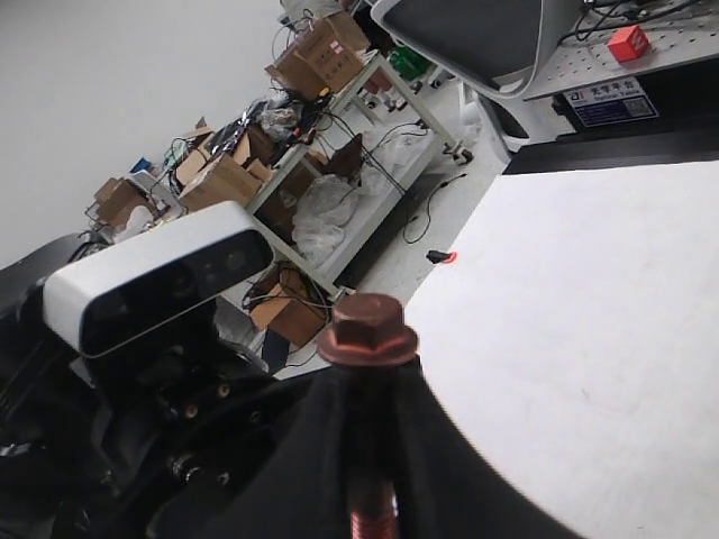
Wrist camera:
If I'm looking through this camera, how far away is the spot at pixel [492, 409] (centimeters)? 56.1 cm
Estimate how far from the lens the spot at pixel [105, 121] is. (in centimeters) 345.3 cm
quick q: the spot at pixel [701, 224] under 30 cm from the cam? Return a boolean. false
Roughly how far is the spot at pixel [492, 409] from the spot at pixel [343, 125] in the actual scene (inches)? 103.3 in
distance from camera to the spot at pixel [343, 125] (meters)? 3.039 m
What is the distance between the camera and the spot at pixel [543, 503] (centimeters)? 45.9 cm
